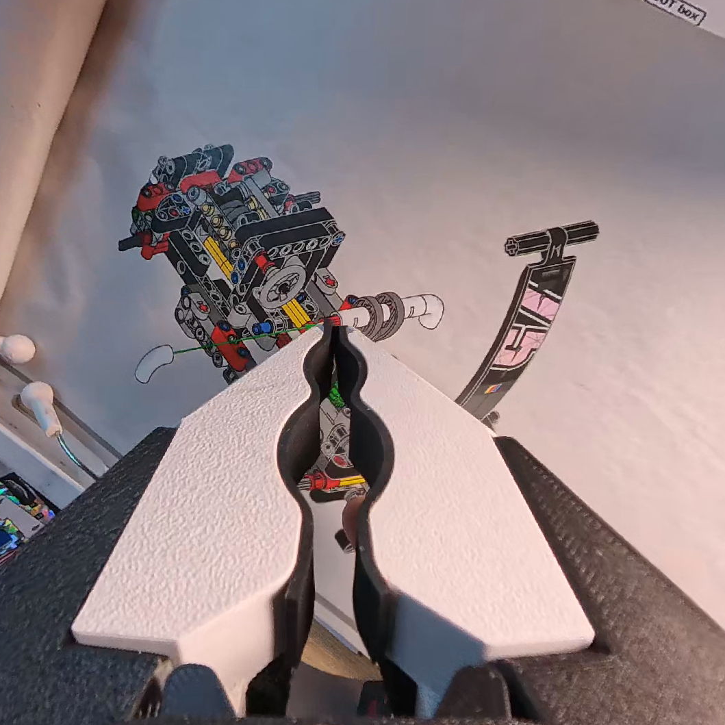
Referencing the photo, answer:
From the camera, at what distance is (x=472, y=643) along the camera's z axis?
6.3cm

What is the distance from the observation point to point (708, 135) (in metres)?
0.142

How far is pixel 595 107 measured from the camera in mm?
148

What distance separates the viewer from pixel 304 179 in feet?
0.539

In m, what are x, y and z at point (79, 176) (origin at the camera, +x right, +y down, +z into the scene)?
(-0.096, -0.062, 0.183)

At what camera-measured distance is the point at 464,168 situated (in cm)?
15.5

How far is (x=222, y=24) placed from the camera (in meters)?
0.171

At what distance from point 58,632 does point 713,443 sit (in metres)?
0.142

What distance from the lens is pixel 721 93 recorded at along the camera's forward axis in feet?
0.467

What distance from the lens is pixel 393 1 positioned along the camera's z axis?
15.9 cm

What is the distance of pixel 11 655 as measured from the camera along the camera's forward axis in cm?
5.9

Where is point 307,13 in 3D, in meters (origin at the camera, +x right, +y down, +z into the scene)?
(-0.017, -0.102, 0.164)

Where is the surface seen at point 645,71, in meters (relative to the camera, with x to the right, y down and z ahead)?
(0.071, -0.073, 0.146)
